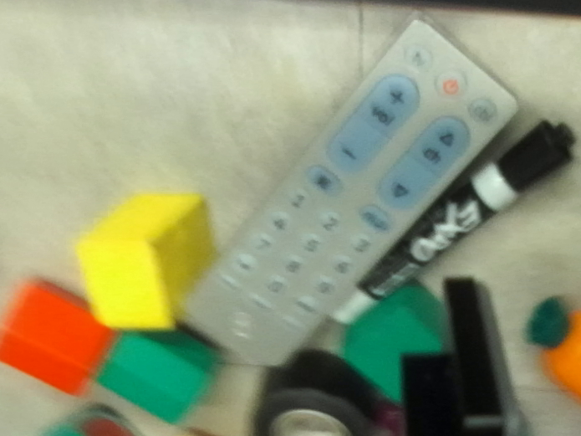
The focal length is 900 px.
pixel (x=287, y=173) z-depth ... 34.7 centimetres
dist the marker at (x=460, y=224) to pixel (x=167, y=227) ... 11.1 centimetres
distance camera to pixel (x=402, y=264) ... 35.7 centimetres
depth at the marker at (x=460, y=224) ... 34.5 centimetres
